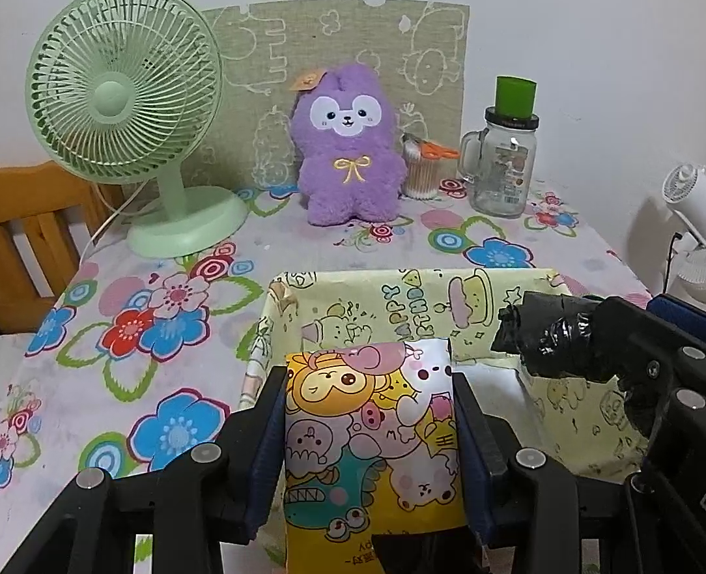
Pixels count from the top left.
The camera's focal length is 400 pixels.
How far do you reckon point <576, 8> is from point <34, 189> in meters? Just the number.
0.951
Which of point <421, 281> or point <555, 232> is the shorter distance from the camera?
point <421, 281>
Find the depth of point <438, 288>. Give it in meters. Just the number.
0.259
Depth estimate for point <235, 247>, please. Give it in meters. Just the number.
0.469
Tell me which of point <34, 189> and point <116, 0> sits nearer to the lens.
point <116, 0>
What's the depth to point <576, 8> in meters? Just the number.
0.453
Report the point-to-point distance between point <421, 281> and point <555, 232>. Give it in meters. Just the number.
0.330
